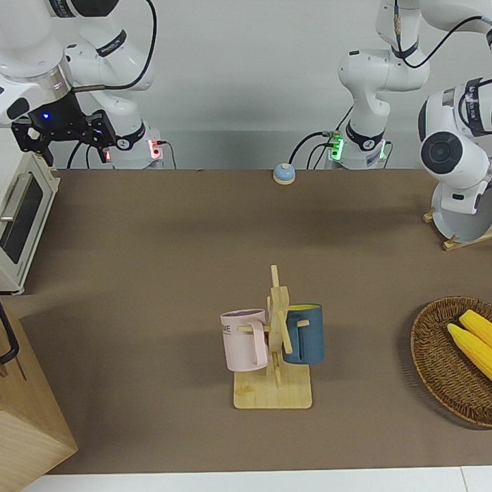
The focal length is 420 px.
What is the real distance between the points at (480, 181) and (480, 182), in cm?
0.2
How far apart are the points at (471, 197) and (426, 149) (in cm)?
16.6
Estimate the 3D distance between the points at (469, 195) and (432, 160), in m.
0.151
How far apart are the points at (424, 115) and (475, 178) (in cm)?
15.1
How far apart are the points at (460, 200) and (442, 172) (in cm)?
13.9
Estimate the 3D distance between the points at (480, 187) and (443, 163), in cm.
14.7
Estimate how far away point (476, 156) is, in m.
0.734
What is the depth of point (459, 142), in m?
0.703
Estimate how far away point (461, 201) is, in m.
0.835
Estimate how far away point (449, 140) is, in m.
0.711
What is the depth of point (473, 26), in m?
0.761
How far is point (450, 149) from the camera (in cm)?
71.1
